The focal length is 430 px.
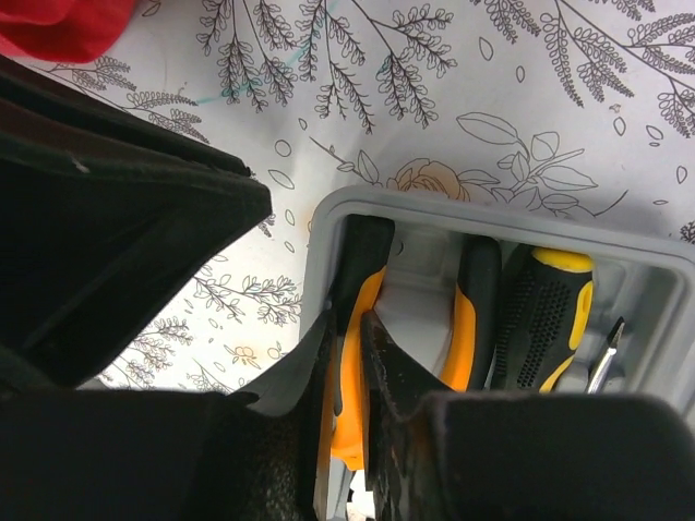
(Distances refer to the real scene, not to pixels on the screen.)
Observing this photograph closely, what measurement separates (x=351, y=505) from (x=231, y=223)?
0.159 metres

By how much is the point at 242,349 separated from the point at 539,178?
140 mm

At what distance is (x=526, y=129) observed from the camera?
135 mm

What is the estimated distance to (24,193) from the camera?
0.264ft

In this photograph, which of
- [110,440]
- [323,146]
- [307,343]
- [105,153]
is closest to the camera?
[110,440]

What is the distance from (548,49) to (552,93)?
0.041ft

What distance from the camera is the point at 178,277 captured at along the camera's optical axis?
0.409 ft

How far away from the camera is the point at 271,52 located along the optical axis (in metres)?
0.144

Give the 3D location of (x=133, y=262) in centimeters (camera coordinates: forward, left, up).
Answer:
(11.0, 5.5, 0.0)

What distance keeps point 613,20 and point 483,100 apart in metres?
0.040

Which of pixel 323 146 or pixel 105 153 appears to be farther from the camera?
pixel 323 146

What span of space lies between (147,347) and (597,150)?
0.673 feet

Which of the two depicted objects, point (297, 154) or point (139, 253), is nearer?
point (139, 253)

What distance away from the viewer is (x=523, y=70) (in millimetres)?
130

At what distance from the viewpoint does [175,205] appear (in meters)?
0.110

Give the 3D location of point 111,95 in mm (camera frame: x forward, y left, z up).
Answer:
(162, 90, 63)

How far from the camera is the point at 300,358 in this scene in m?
0.097

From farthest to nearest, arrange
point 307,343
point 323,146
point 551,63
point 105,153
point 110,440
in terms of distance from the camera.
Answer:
point 323,146 > point 551,63 > point 307,343 > point 105,153 > point 110,440

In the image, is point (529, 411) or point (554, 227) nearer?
point (529, 411)

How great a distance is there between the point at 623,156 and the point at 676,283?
42 mm

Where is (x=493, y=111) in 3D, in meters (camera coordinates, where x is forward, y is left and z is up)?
(0.136, -0.047, 0.047)

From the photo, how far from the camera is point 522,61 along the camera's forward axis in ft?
0.423

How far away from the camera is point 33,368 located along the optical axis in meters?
0.088
